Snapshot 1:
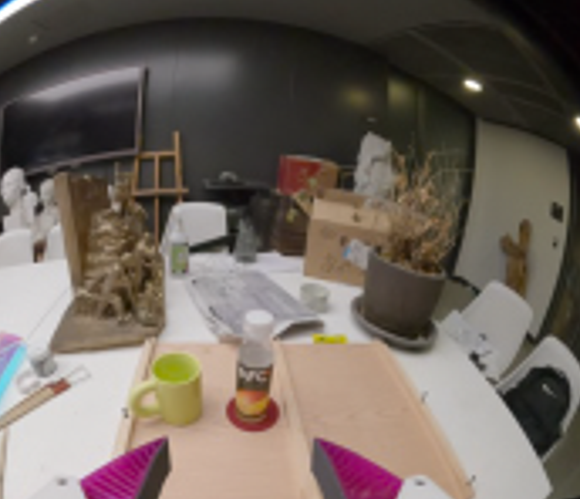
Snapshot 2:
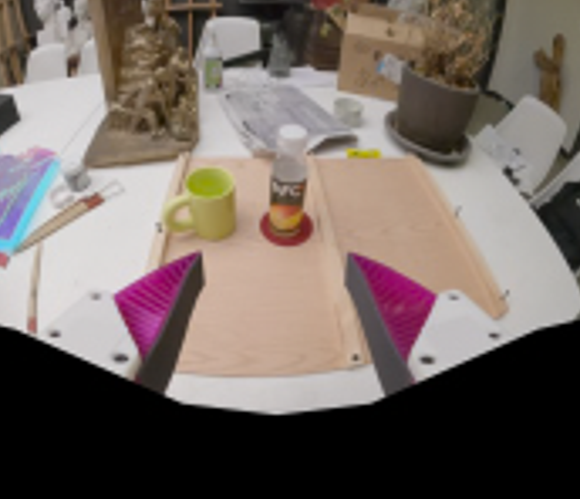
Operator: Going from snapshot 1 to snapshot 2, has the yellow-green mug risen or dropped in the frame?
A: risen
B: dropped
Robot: A
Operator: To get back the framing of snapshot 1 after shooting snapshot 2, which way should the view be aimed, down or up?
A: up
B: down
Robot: A
